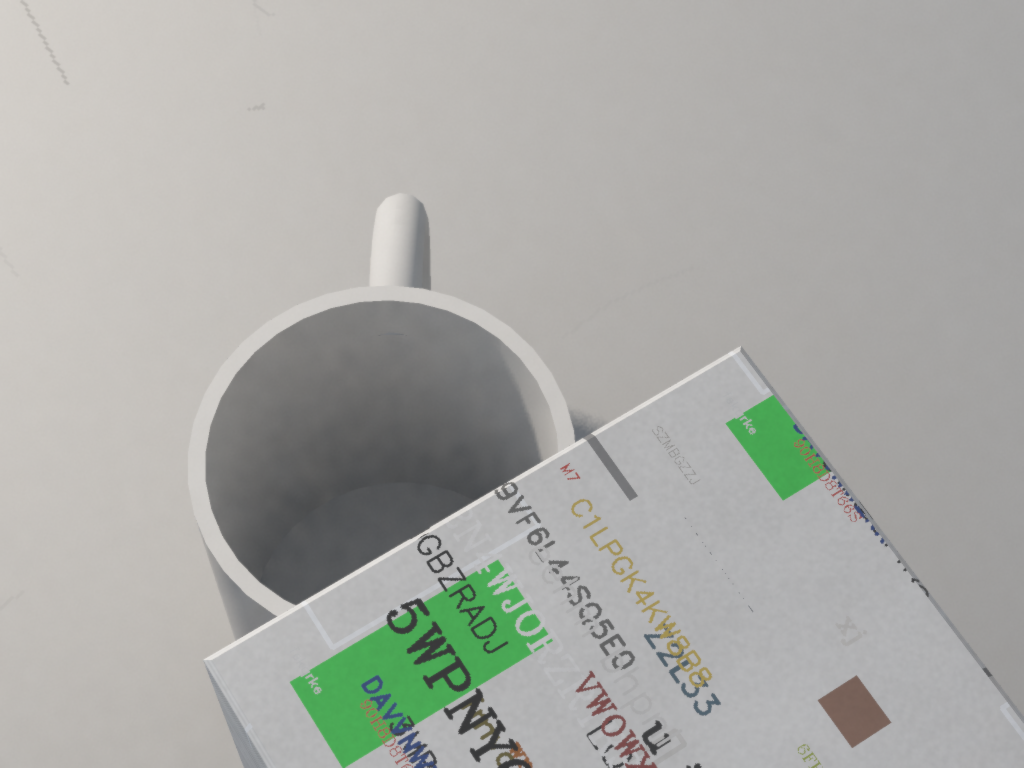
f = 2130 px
From where this photo was taken, how far away is the spot at pixel (345, 565)?
a) 35.6 inches b) 17.5 inches c) 8.6 inches

b)

Which is nearer to us in this shot, the spot at pixel (312, 588) or the spot at pixel (382, 671)?
a) the spot at pixel (312, 588) b) the spot at pixel (382, 671)

b)

From where this photo was taken, how far away is the spot at pixel (45, 131)?
a) 19.5 inches b) 27.6 inches

a)

Tell me the distance between the camera and the spot at pixel (411, 697).
a) 9.1 inches b) 13.1 inches

a)

How far is the spot at pixel (341, 538) away from the spot at pixel (312, 588)?
a) 1.0 inches b) 4.5 inches c) 0.5 inches d) 2.1 inches

c)

Which is at a greater distance from the camera, the spot at pixel (341, 538) or the spot at pixel (543, 715)?
a) the spot at pixel (543, 715) b) the spot at pixel (341, 538)

b)

